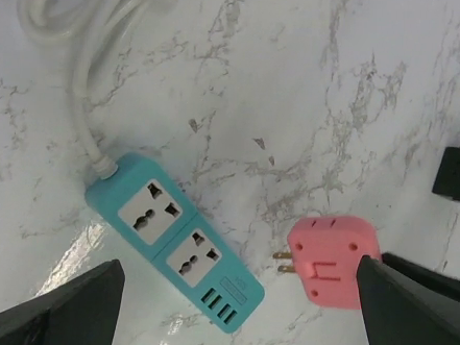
Question: To centre the pink plug by extending the frame, which side should I extend, right or left?
Answer: right

Question: Assuming the lens faces north, is the pink plug east or west of the power strip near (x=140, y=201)?
Answer: east

